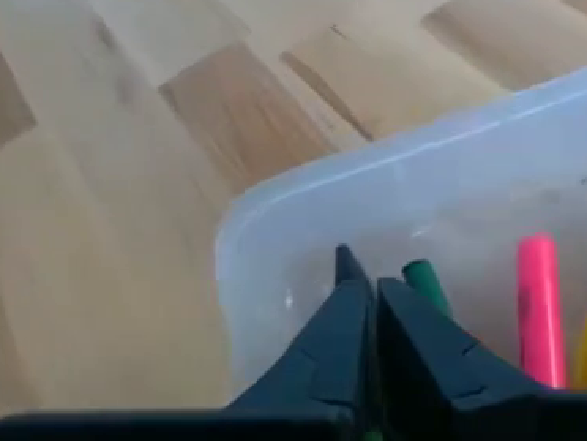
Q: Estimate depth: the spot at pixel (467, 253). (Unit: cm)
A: 13.8
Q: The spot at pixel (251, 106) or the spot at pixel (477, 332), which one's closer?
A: spot at pixel (477, 332)
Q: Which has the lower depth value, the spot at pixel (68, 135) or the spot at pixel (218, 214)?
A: spot at pixel (218, 214)
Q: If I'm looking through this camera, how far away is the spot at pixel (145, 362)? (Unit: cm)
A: 14.4
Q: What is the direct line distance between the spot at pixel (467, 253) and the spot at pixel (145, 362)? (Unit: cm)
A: 9.3
